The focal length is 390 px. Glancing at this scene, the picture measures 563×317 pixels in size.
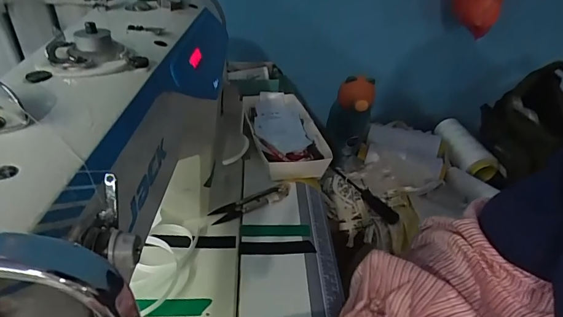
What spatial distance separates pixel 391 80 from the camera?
2.805 feet

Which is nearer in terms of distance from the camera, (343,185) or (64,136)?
(64,136)

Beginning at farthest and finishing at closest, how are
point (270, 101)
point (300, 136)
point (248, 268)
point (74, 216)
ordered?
point (270, 101) > point (300, 136) > point (248, 268) > point (74, 216)

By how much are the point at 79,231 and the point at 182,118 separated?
164 millimetres

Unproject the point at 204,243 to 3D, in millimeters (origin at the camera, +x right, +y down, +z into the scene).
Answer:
(-83, 91, 413)

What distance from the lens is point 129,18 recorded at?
1.102ft

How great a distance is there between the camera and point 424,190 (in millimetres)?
755

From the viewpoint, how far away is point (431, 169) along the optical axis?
802 mm

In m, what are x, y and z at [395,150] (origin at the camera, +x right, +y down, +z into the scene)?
(0.249, -0.017, 0.840)

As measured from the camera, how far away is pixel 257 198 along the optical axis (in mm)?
471

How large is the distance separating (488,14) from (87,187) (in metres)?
0.758

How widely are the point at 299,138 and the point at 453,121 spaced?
1.753 ft

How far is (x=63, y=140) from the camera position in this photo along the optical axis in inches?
6.26

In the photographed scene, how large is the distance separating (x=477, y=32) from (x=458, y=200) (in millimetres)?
323

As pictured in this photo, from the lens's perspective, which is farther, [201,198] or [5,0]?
[5,0]

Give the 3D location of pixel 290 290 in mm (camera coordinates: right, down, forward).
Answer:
(9, 127, 370)

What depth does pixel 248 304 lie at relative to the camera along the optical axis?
35.1cm

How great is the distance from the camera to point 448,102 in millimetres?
997

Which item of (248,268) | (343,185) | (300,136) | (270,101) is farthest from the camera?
(343,185)

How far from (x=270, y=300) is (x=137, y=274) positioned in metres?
0.129

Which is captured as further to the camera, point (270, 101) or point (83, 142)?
point (270, 101)

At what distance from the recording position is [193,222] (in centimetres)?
44.2
